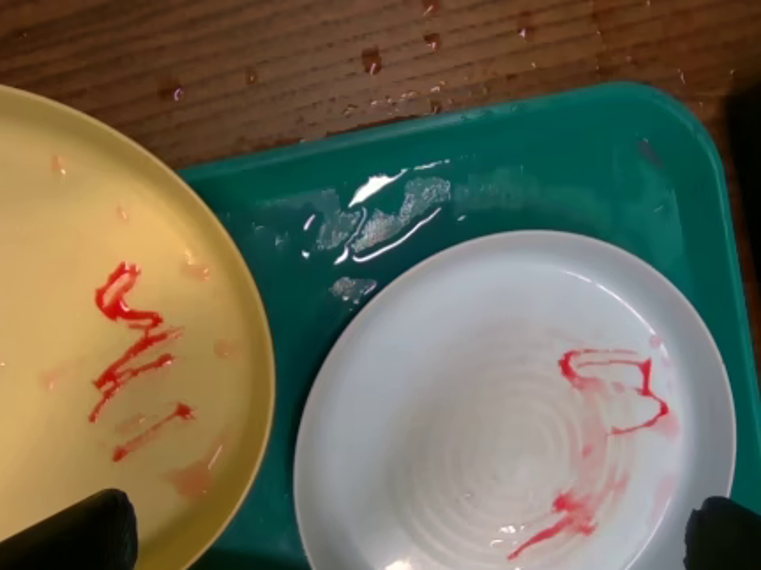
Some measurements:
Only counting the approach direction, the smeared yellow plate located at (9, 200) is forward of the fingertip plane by 0.11 m.
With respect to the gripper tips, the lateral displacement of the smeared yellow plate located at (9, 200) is 0.13 m to the left.
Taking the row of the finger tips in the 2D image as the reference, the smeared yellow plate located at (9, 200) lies above it.
